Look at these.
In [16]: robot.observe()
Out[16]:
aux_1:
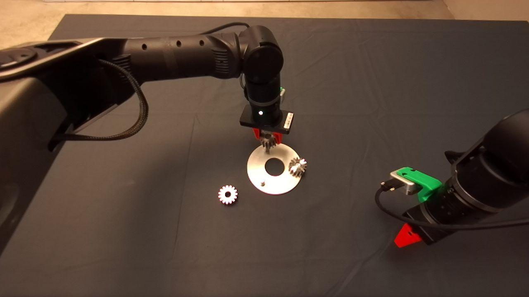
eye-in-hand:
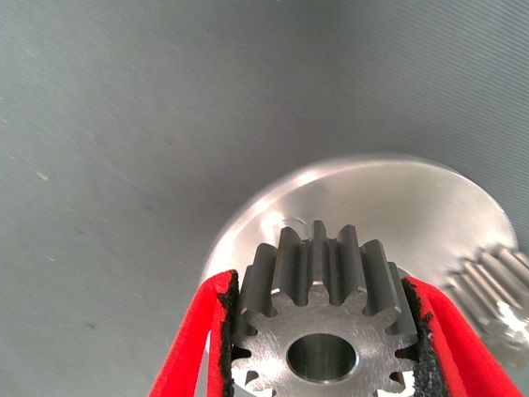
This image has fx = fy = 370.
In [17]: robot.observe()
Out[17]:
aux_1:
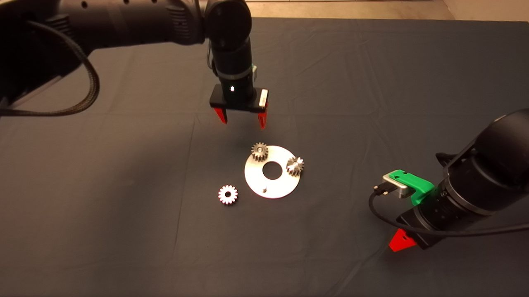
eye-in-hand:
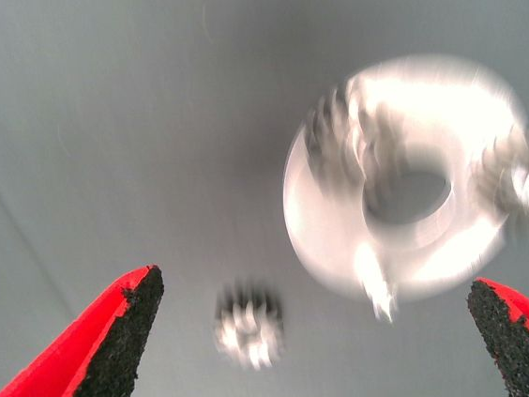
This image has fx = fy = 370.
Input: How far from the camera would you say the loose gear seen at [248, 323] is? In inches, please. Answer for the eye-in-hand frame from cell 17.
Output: Roughly 9.5 inches.
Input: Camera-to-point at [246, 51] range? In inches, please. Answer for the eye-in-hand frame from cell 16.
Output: About 4.4 inches.
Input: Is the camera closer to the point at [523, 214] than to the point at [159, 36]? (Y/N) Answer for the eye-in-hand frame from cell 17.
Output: N
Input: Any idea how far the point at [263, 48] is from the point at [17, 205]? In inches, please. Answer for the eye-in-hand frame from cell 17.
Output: Around 5.9 inches.
